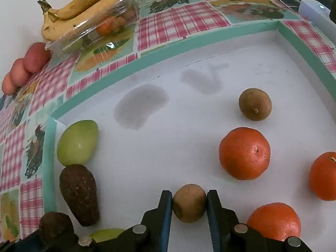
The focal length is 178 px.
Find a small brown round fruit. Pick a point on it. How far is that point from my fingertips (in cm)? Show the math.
Where the fingertips would meet: pixel (189, 199), depth ≈ 12.9 cm
Small brown round fruit: pixel (189, 207), depth ≈ 11.1 cm
Forward = object depth - fingertip depth = 11.1 - 12.9 = -1.8 cm
Right of the fingertips ≈ 0.0 cm
Down from the fingertips ≈ 0.0 cm
Straight-line distance = √(forward² + right² + down²) = √((-1.8)² + 0.0² + 0.0²) = 1.8 cm
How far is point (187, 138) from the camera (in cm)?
14.9
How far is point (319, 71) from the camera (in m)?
0.122
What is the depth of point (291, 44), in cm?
14.1
